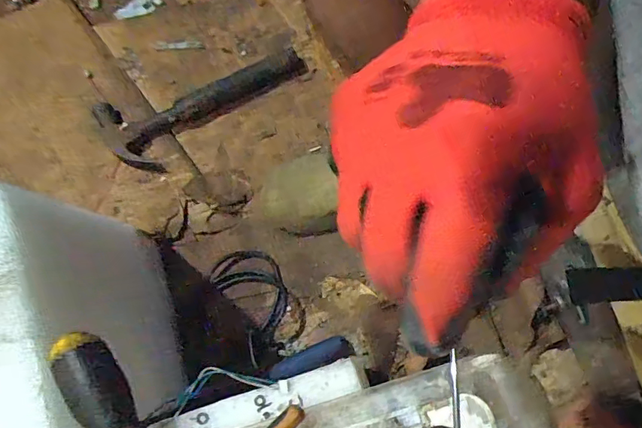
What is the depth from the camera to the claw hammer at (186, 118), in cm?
68.8
